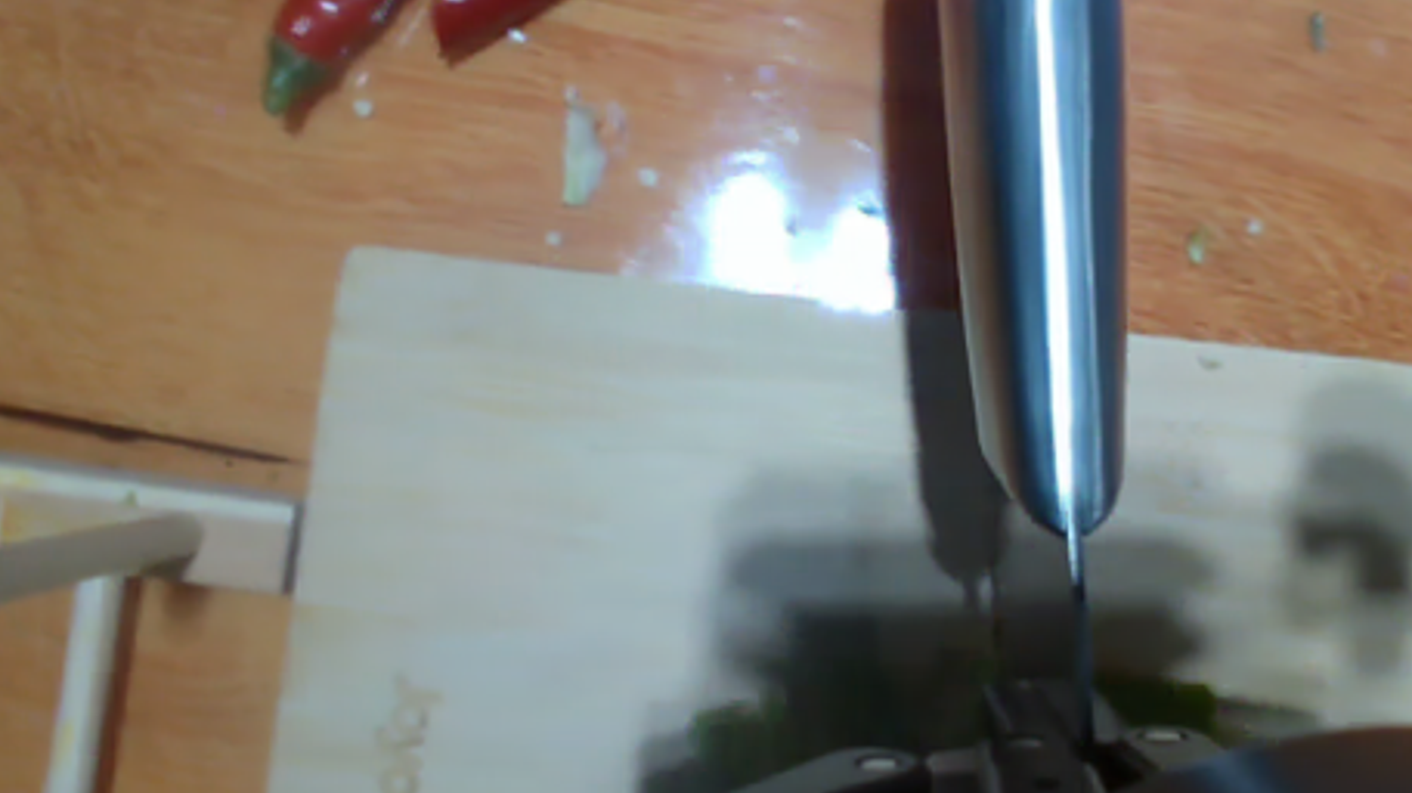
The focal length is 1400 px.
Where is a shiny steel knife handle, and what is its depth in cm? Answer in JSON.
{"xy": [1035, 75], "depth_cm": 17.2}
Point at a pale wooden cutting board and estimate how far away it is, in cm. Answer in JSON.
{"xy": [620, 494], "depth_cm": 28.1}
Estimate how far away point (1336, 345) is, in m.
0.30
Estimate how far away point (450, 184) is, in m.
0.30
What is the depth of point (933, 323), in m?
0.29
